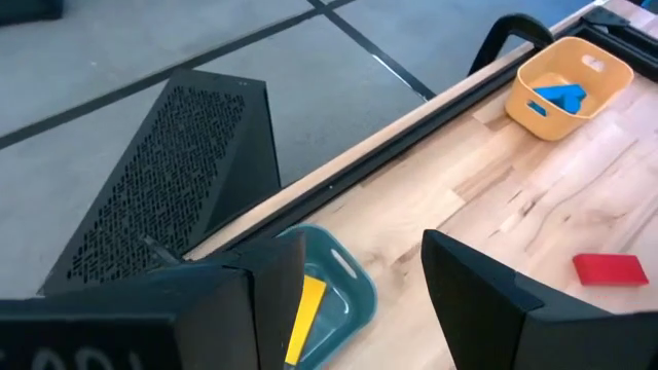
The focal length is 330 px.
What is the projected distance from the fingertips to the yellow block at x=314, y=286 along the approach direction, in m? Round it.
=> about 0.16 m
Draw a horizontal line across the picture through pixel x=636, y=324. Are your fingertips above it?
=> yes
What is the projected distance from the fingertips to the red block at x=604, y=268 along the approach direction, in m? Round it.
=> about 0.20 m
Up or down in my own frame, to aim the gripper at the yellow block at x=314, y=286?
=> down
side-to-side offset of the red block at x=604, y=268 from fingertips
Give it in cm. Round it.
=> right by 27 cm
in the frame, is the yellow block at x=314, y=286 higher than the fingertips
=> no
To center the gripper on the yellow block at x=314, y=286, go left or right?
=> left
